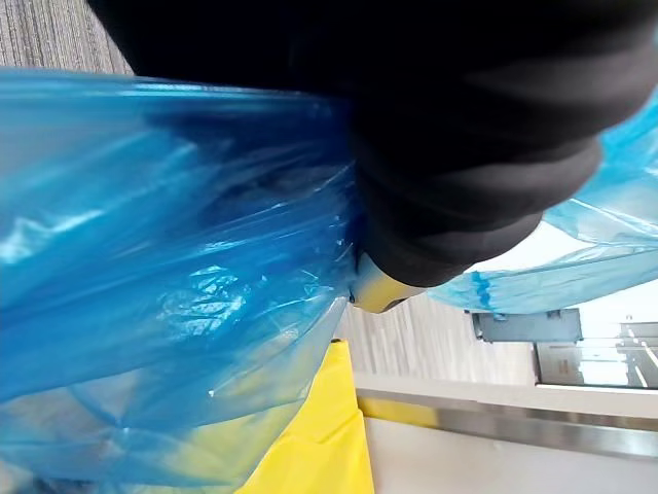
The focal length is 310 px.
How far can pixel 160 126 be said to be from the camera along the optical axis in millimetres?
80

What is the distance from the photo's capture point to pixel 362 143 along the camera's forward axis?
0.086 meters

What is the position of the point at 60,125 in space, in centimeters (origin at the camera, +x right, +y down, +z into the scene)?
(-7.4, -3.6, 8.3)

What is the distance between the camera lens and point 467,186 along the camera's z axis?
7.1 centimetres

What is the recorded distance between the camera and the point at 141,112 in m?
0.074

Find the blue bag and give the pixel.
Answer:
(166, 288)

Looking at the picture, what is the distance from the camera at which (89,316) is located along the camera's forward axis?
0.102m

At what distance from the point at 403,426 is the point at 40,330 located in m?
0.472

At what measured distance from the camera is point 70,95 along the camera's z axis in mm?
69

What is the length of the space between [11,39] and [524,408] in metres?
0.952

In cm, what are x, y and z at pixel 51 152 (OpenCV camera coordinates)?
(-9.0, -3.3, 9.8)

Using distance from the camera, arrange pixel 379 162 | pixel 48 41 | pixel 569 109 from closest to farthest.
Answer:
1. pixel 569 109
2. pixel 379 162
3. pixel 48 41

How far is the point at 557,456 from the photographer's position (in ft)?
1.138

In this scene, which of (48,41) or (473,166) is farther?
(48,41)

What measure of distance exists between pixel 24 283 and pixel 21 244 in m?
0.019

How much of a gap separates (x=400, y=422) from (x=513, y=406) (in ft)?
0.521

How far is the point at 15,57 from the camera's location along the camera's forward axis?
1.661 ft

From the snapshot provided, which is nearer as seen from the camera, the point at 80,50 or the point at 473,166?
the point at 473,166
